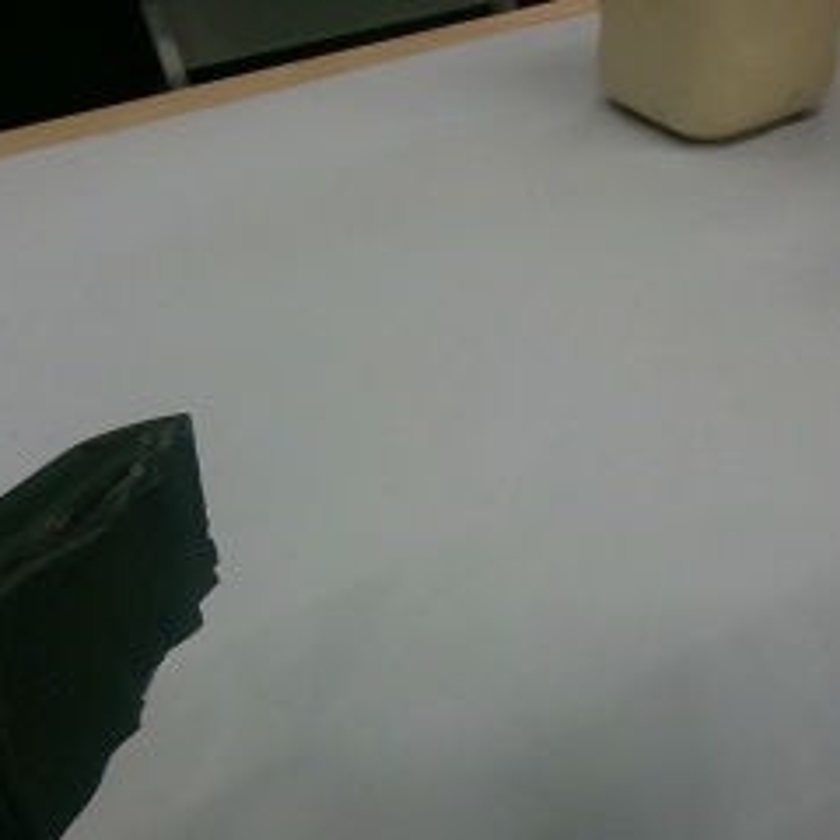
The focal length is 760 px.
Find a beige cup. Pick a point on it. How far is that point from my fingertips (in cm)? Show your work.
Where the fingertips would meet: pixel (572, 471), depth ~ 11.4 cm
Beige cup: pixel (719, 64), depth ~ 28.7 cm
Forward = object depth - fingertip depth = 28.7 - 11.4 = 17.3 cm
Right of the fingertips ~ 7.0 cm
Down from the fingertips ~ -14.2 cm
Distance = sqrt(forward**2 + right**2 + down**2) = sqrt(17.3**2 + 7.0**2 + (-14.2)**2) = 23.5 cm
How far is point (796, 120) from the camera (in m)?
0.33
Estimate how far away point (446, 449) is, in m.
0.20
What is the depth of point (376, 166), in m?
0.32
